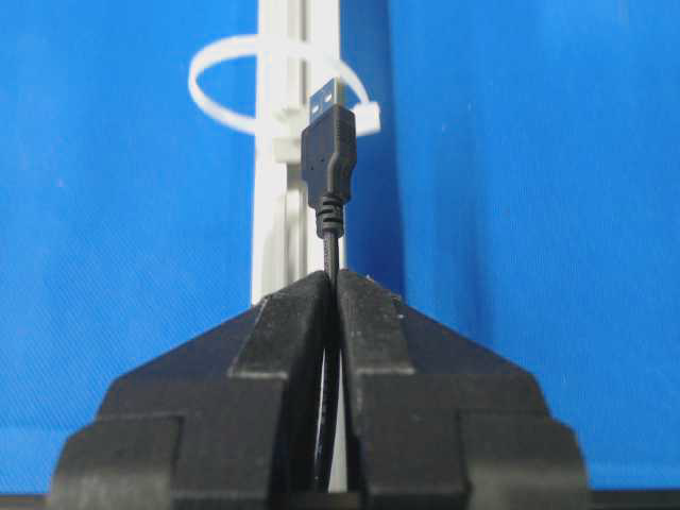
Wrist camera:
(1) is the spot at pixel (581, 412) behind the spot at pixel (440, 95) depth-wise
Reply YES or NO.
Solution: NO
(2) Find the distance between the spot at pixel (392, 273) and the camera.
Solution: I'd estimate 24.2 cm.
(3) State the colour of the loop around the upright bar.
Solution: The loop is white.
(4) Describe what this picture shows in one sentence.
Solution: A pair of dark gripper fingers holds a cable with a USB plug pointing away from the camera, in front of a pale upright bar with a white loop, against a blue surface.
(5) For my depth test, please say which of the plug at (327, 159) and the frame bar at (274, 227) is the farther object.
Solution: Farther: the frame bar
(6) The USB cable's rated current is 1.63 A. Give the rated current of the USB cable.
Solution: The USB cable's rated current is 1.63 A.
